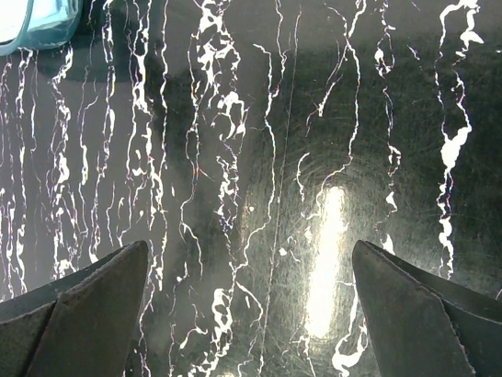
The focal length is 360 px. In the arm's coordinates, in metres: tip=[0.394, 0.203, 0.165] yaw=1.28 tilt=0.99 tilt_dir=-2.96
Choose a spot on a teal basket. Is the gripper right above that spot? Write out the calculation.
Teal basket: pixel (52, 33)
Spot straight below the gripper: (364, 223)
Error right in the picture ~ -0.371 m
Error up in the picture ~ 0.223 m
Picture right, in the arm's axes = (cos(yaw), sin(yaw)) = (cos(1.28), sin(1.28)) = (0.287, 0.958)
Picture up, in the arm's axes = (-sin(yaw), cos(yaw)) = (-0.958, 0.287)
Move = error right * picture right + error up * picture up = -0.371 * (0.287, 0.958) + 0.223 * (-0.958, 0.287) = (-0.320, -0.291) m
Goal = tip + move = (0.394, 0.203) + (-0.320, -0.291) = (0.074, -0.088) m
Distance to move = sqrt((-0.320)**2 + (-0.291)**2) = 0.433 m
Lined up (within 0.02 m)? 0.433 >= 0.02, so no
